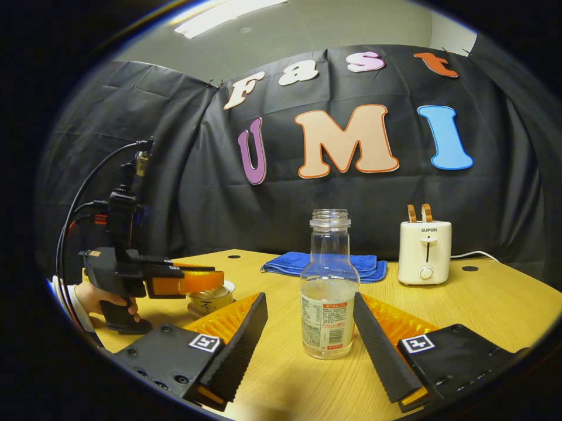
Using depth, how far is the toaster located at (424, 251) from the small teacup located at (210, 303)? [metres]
0.424 m
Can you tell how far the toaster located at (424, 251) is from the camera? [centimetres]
30.4 cm
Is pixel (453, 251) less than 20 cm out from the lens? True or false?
False
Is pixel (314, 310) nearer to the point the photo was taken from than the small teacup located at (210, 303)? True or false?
True
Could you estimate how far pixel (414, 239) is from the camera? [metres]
0.324 m
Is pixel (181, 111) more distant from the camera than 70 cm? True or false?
True
